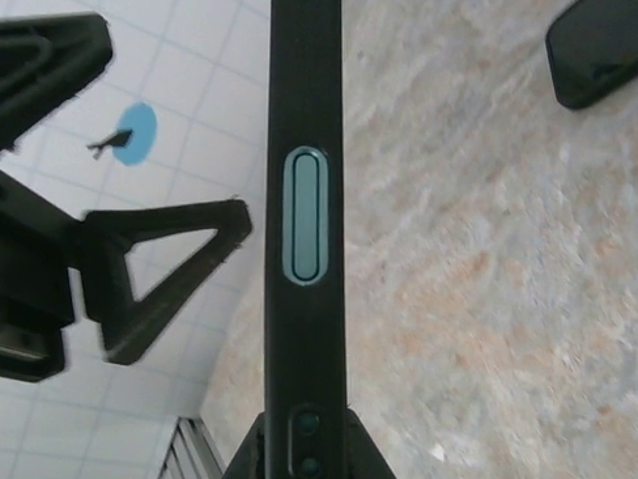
Q: I want to know how far the spot at [611, 80] is from the camera. No need to be exact.
A: 11 inches
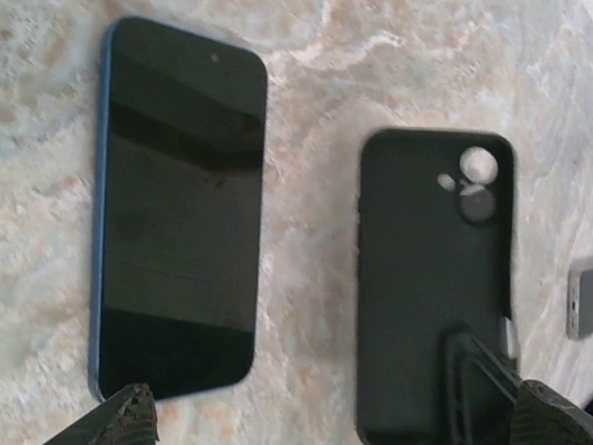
Q: I want to know how far the spot at [492, 272] is from the camera. No need to be exact.
A: 9 inches
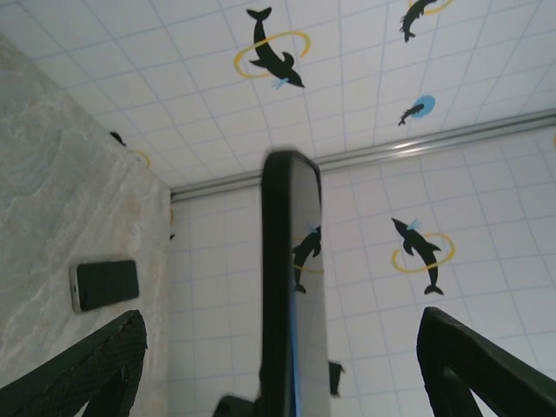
Q: I want to know how far the spot at [424, 143] is from the camera. No need to be exact.
A: 32 inches
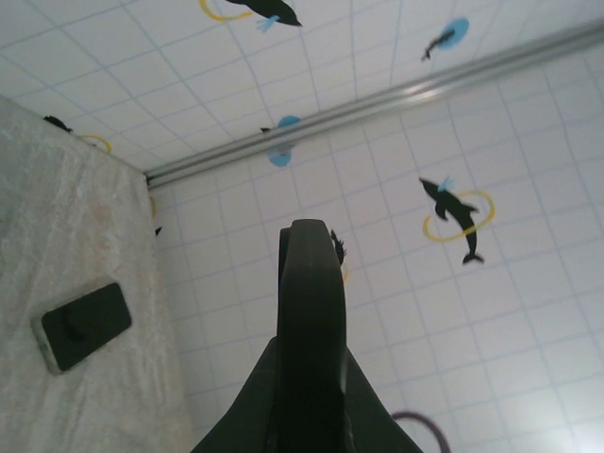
Q: I want to know how far the spot at [244, 364] is from the camera. No need to be exact.
A: 28 inches
